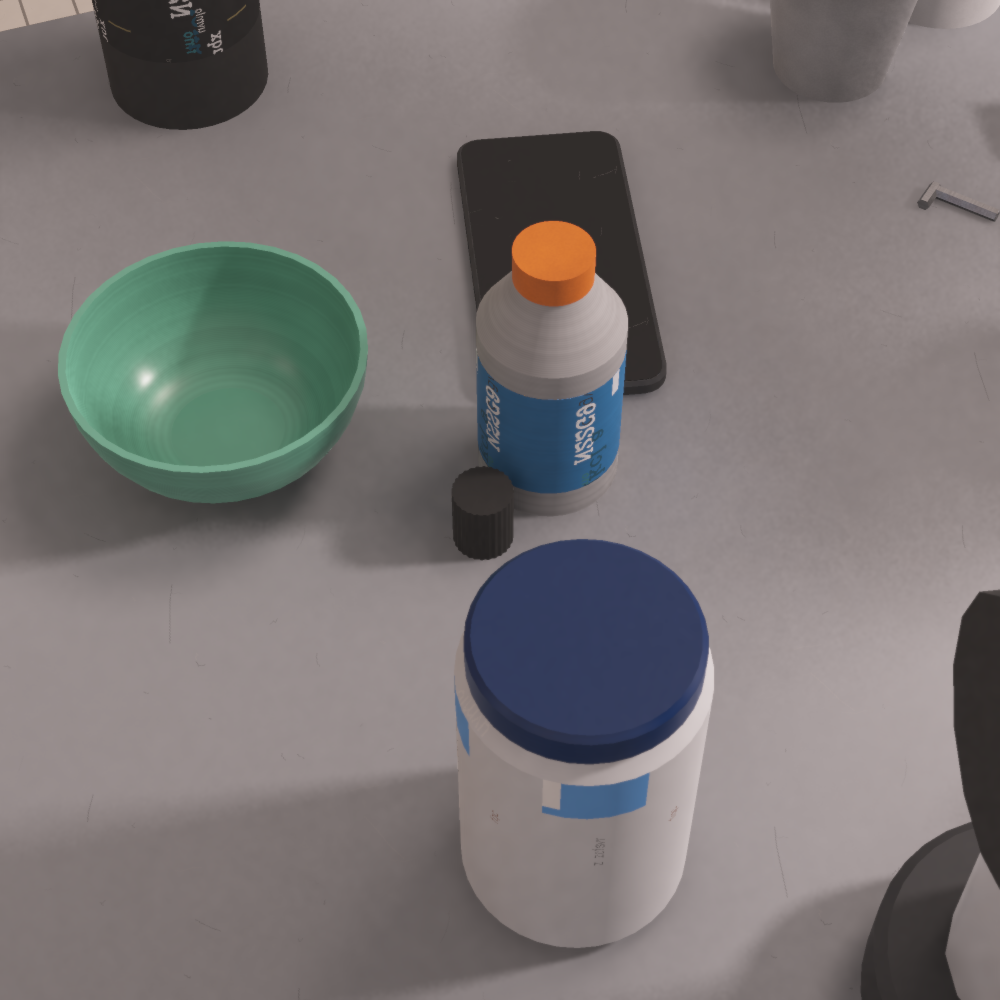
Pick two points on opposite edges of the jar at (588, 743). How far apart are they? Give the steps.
Real size ≈ 7.5 cm
Edges: (457, 743), (704, 743)
Apparent size = 704 − 457 = 247 px
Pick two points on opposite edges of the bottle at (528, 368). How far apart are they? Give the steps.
Real size ≈ 5.5 cm
Edges: (476, 368), (624, 368)
Apparent size = 624 − 476 = 148 px
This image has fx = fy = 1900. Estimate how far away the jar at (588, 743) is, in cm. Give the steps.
Depth = focal length × real size / apparent size = 1900 × 7.5 / 247 = 57.7 cm
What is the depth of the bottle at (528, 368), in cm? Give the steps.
Depth = focal length × real size / apparent size = 1900 × 5.5 / 148 = 70.6 cm
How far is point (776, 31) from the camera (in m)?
0.89
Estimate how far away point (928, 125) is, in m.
0.90
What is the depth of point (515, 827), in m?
0.58
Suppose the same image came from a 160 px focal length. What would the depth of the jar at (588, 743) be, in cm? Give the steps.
Depth = focal length × real size / apparent size = 160 × 7.5 / 247 = 4.9 cm
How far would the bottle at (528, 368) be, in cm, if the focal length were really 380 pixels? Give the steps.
Depth = focal length × real size / apparent size = 380 × 5.5 / 148 = 14.1 cm
